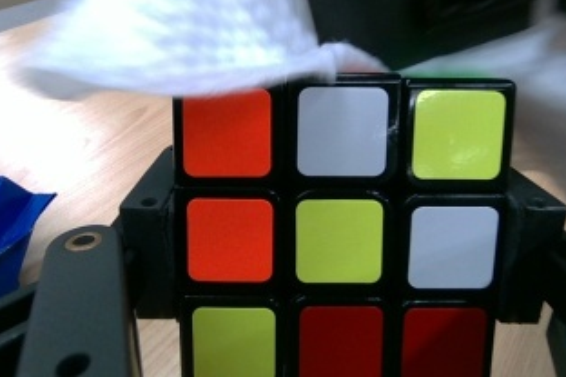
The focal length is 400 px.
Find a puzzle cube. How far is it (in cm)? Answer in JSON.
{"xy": [341, 222], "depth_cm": 7.3}
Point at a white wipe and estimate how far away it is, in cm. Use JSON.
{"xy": [196, 19], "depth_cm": 7.8}
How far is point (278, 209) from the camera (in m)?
0.073
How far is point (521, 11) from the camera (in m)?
0.069
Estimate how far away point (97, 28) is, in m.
0.076
